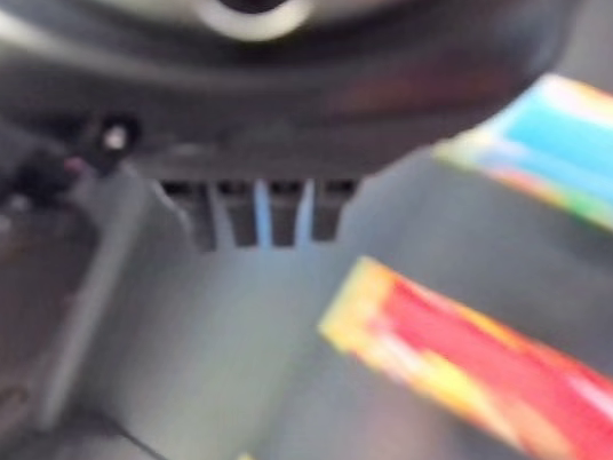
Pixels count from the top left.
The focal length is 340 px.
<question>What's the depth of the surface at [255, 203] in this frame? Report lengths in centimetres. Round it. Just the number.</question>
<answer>11</answer>
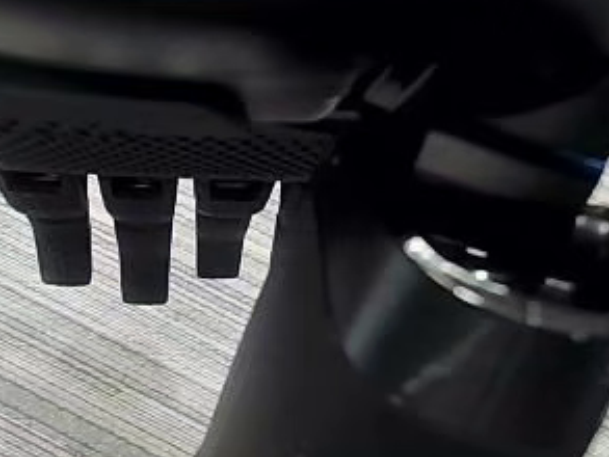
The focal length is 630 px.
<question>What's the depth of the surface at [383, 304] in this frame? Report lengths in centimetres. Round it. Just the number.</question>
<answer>7</answer>
